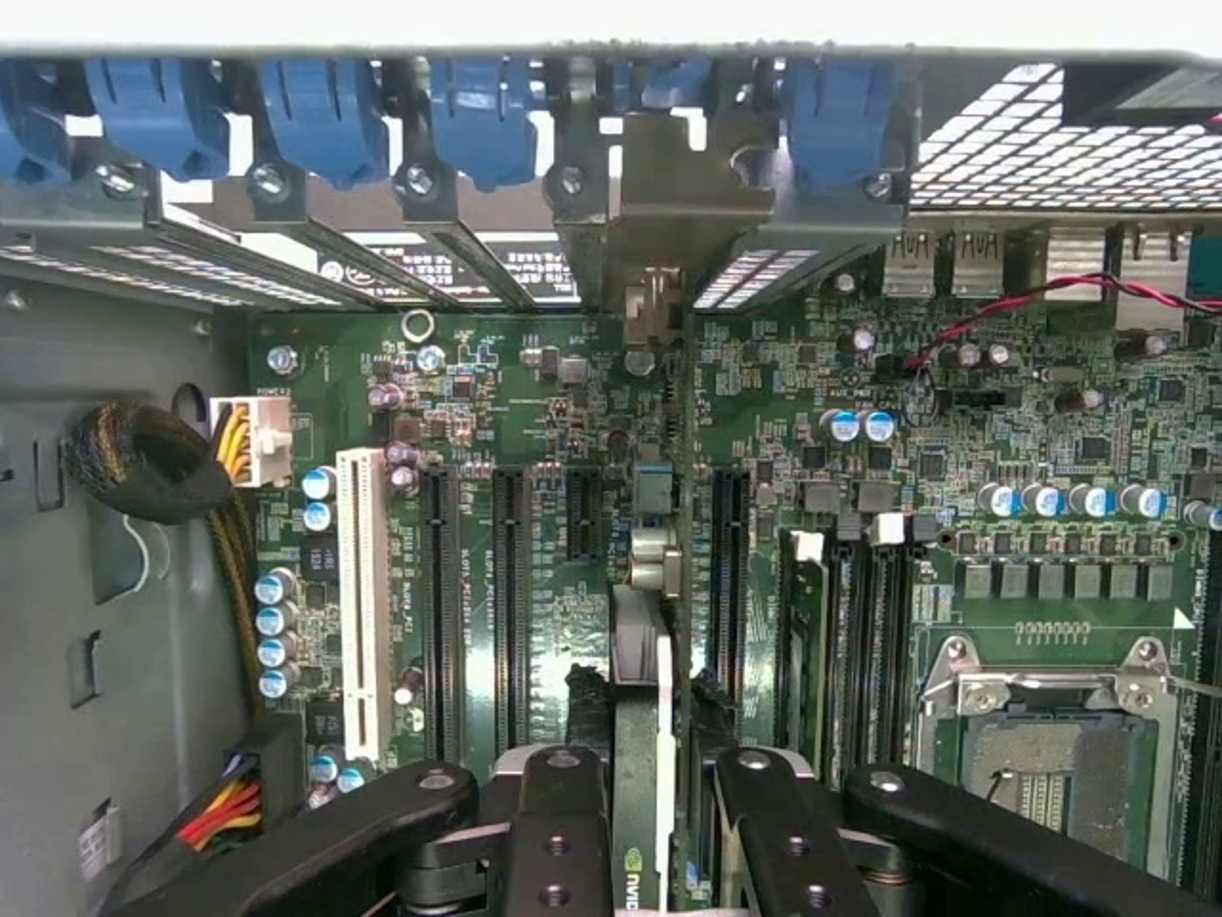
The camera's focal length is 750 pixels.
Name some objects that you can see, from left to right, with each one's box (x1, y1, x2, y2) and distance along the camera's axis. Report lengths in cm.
- blue plastic clip: [86, 57, 229, 181], 8.7 cm
- white power connector: [210, 395, 292, 487], 19.3 cm
- green motherboard: [250, 275, 1222, 879], 21.0 cm
- blue capacitor: [254, 567, 298, 606], 20.8 cm
- blue capacitor: [254, 602, 298, 636], 20.9 cm
- blue capacitor: [256, 632, 296, 669], 20.9 cm
- blue plastic clip: [260, 59, 390, 189], 8.6 cm
- blue capacitor: [302, 501, 334, 533], 20.8 cm
- blue capacitor: [309, 745, 346, 783], 21.5 cm
- white expansion slot: [336, 449, 391, 762], 20.2 cm
- blue capacitor: [336, 758, 374, 793], 21.6 cm
- black memory module slot: [420, 468, 466, 760], 21.4 cm
- blue plastic clip: [430, 57, 538, 193], 8.8 cm
- black memory module slot: [493, 468, 531, 755], 20.9 cm
- blue plastic clip: [642, 57, 712, 109], 9.0 cm
- blue plastic clip: [783, 59, 897, 191], 8.5 cm
- blue capacitor: [857, 411, 897, 443], 20.4 cm
- red and black wire: [907, 271, 1222, 369], 15.6 cm

